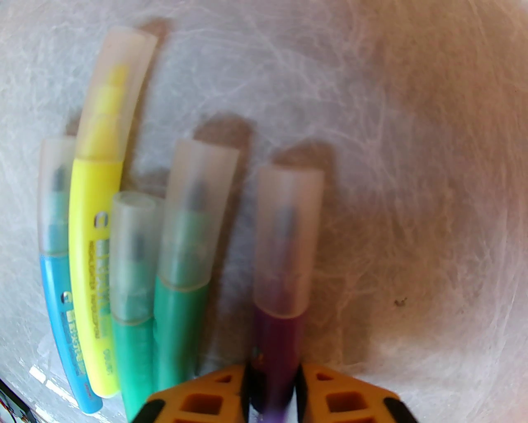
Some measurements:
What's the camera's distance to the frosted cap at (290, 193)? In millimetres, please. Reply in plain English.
The distance between the lens and the frosted cap at (290, 193) is 66 mm.

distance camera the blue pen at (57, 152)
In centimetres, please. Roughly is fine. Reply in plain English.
The blue pen at (57, 152) is at a depth of 6 cm.

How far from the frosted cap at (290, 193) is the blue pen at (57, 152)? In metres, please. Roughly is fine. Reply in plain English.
The real-world distance between the blue pen at (57, 152) and the frosted cap at (290, 193) is approximately 0.07 m.

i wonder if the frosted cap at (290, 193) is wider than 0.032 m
No

